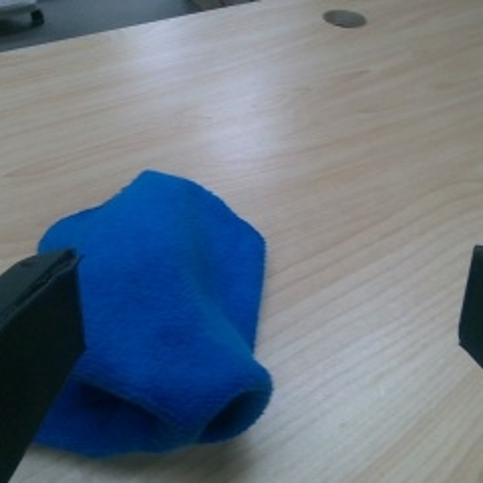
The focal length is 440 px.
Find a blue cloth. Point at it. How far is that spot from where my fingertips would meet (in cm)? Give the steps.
Where the fingertips would meet: pixel (261, 270), depth ≈ 11.4 cm
Blue cloth: pixel (168, 387), depth ≈ 14.0 cm
Ahead = object depth - fingertip depth = 14.0 - 11.4 = 2.6 cm
Right of the fingertips ≈ -2.8 cm
Down from the fingertips ≈ 3.9 cm
Distance = sqrt(ahead^2 + right^2 + down^2) = sqrt(2.6^2 + (-2.8)^2 + 3.9^2) = 5.5 cm
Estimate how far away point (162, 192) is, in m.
0.206
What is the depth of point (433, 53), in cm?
43.9
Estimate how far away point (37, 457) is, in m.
0.179
